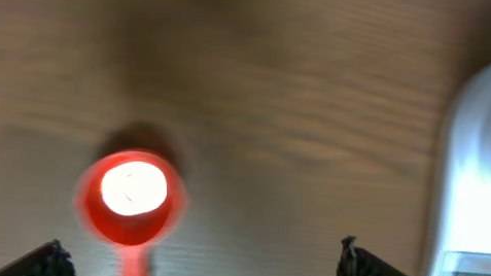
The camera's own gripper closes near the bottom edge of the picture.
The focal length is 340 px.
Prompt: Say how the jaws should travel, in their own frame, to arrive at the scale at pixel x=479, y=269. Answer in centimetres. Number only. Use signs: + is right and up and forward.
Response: +21, -12, +11

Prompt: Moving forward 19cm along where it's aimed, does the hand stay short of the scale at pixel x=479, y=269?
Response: No.

